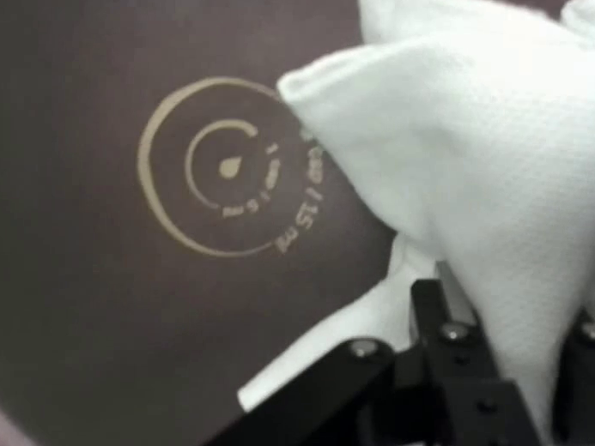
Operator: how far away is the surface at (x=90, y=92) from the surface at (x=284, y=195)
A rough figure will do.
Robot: 7 cm.
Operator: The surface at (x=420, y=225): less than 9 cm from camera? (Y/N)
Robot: N.
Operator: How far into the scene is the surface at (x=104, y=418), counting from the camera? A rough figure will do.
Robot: 21 cm.
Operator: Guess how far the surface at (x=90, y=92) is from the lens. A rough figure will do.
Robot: 21 cm.
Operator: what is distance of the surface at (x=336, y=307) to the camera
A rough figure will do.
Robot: 20 cm.
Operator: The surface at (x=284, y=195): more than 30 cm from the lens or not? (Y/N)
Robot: N.
